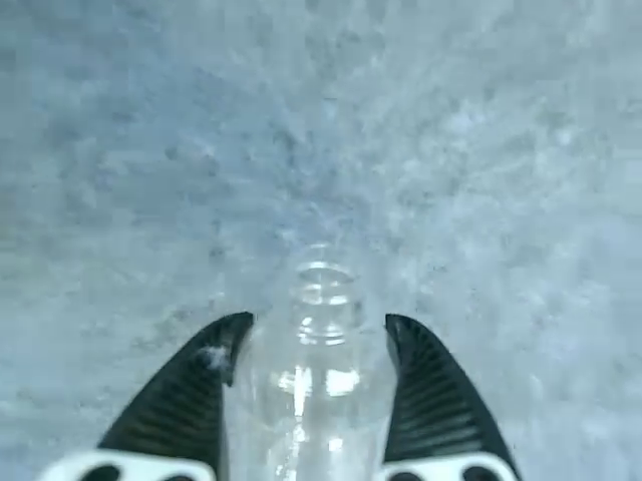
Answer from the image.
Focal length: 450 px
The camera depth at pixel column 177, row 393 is 0.089 m.
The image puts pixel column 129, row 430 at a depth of 0.078 m.
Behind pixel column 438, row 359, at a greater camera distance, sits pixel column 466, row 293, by 0.038 m.
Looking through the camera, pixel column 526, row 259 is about 0.134 m away.
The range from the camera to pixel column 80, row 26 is 0.111 m.
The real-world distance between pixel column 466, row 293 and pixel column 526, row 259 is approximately 0.020 m.
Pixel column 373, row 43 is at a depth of 0.110 m.
